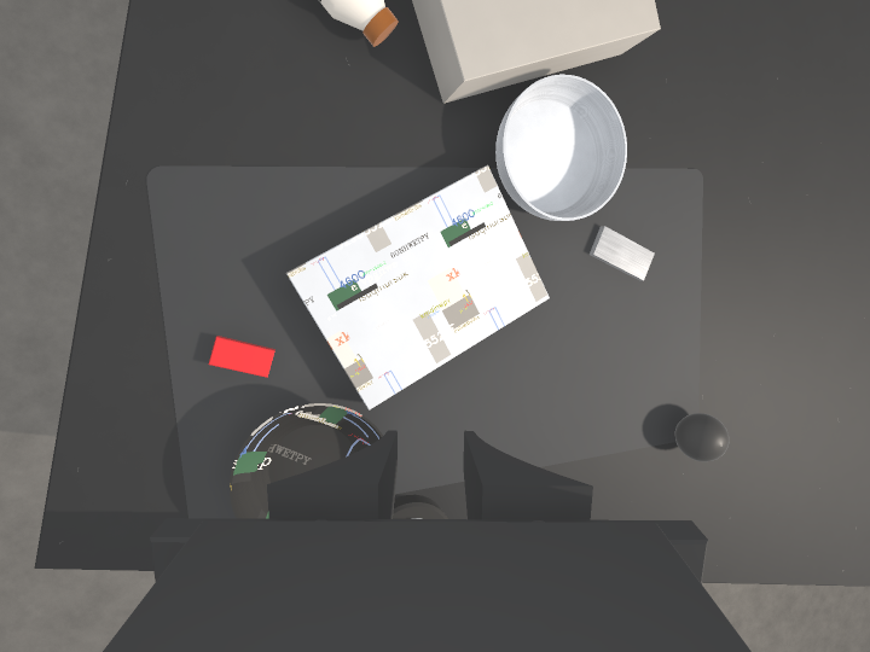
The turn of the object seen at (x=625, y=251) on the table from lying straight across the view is 23 degrees.
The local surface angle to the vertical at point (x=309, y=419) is 44 degrees.
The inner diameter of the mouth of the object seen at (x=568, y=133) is 13.3 cm.
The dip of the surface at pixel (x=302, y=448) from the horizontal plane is 0 degrees.
